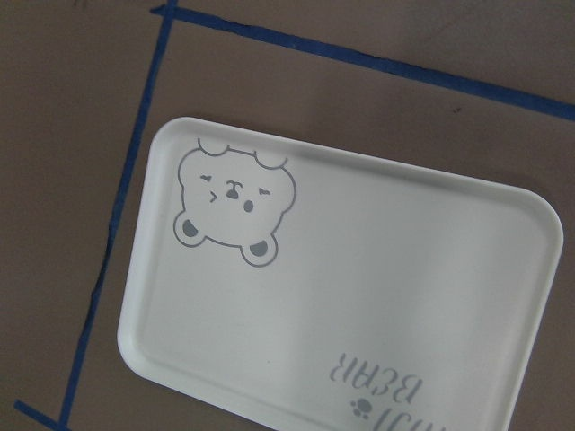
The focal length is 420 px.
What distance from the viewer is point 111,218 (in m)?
0.369

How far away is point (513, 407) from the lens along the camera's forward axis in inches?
11.28

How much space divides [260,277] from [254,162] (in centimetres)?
9.3

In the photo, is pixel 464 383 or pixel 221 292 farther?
pixel 221 292

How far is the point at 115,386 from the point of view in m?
0.375

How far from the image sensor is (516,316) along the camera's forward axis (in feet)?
0.935

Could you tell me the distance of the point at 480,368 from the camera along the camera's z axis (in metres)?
0.293

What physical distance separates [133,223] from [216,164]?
0.095 metres

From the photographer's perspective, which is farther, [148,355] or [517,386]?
[148,355]

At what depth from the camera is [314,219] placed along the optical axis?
31.9cm

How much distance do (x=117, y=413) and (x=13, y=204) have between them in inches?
8.67

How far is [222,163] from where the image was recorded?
0.336 m

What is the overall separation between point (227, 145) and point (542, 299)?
253 millimetres

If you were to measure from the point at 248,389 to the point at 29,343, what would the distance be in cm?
22.6

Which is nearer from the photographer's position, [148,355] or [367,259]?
[367,259]

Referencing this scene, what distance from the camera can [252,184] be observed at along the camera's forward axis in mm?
331

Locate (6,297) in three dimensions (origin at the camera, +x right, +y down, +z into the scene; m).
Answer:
(-0.275, 0.082, 0.404)

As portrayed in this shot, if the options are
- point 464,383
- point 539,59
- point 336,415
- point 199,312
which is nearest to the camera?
point 539,59

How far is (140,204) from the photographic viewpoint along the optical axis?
36.0 centimetres

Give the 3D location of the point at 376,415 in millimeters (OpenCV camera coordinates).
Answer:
(67, 152, 314)

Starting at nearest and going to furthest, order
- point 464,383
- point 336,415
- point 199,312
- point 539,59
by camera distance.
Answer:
point 539,59, point 464,383, point 336,415, point 199,312

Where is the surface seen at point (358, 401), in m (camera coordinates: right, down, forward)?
(0.053, 0.143, 0.317)

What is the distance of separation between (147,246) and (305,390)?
176 mm
